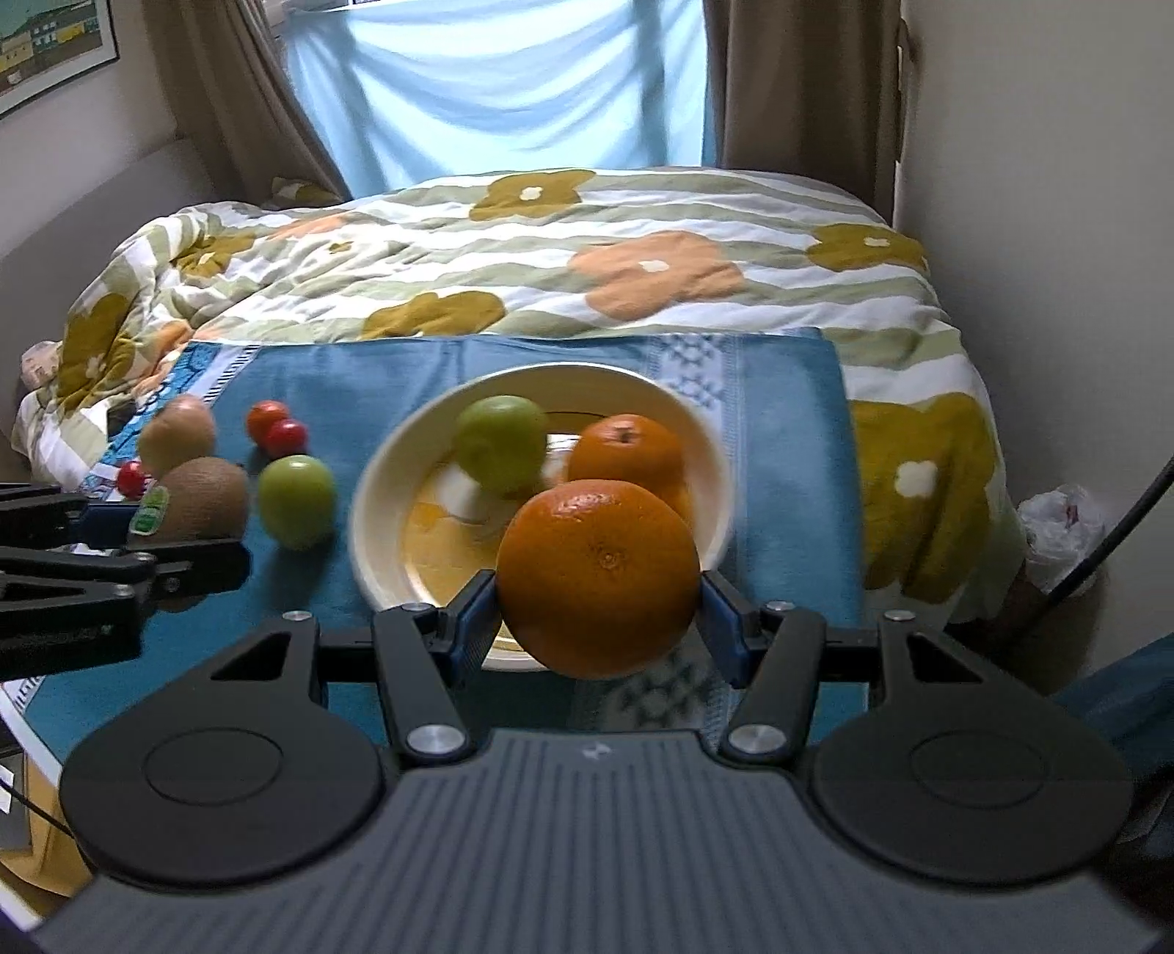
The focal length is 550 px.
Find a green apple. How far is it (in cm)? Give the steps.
Pixel: (503, 441)
Edges: (494, 496), (505, 395)
Size in the image = √((505 - 494)² + (496 - 395)²) = 102 px
Actual size ≈ 5.4 cm
Depth = focal length · actual size / size in the image = 550 · 5.4 / 102 = 29.1 cm
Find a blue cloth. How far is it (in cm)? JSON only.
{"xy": [353, 375], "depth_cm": 42.1}
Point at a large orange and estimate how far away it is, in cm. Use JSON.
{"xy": [599, 577], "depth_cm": 11.8}
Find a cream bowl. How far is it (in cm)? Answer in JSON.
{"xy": [382, 478], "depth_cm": 29.4}
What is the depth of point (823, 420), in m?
0.32
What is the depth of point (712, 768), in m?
0.05
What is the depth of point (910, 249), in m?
0.83
